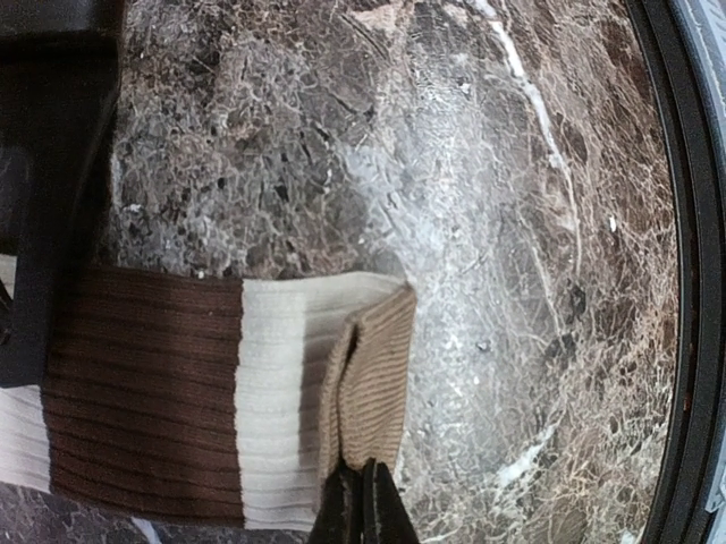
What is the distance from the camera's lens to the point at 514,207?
11.2cm

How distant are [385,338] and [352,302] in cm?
1.3

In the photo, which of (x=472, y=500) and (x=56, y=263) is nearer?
(x=56, y=263)

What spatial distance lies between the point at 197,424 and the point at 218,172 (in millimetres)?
69

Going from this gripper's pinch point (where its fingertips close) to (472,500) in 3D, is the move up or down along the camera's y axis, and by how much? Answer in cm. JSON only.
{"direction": "down", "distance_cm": 2.0}

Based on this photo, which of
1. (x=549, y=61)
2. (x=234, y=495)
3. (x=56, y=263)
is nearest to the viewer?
(x=56, y=263)

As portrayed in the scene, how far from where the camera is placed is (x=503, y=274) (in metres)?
0.111

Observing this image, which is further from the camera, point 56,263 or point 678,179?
point 678,179

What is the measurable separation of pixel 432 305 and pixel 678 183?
0.422ft

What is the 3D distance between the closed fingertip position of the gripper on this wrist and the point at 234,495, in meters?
0.038

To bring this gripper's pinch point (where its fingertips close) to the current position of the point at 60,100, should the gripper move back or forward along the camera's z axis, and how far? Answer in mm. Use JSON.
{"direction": "back", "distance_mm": 45}

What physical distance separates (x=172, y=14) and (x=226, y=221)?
2.99 inches

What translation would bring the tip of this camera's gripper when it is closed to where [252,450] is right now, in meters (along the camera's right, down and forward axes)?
(-0.030, -0.006, 0.004)

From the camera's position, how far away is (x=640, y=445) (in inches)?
4.68

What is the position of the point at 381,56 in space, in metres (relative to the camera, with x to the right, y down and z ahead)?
(0.009, -0.067, 0.108)

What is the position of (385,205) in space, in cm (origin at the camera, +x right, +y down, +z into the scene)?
(0.9, -1.9, 10.7)

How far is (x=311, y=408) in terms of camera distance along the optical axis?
9.8cm

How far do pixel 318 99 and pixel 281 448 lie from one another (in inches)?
3.88

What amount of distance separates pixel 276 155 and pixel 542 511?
0.493 ft

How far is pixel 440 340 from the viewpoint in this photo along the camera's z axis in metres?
0.108

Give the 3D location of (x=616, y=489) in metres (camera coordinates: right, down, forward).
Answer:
(0.108, 0.088, 0.117)

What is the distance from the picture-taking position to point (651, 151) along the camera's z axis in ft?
0.401

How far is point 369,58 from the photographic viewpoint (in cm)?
10.7

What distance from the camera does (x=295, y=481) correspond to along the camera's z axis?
97 millimetres

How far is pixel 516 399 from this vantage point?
0.364ft

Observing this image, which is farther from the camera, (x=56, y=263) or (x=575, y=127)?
(x=575, y=127)

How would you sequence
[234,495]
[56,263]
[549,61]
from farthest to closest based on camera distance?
[549,61] > [234,495] > [56,263]
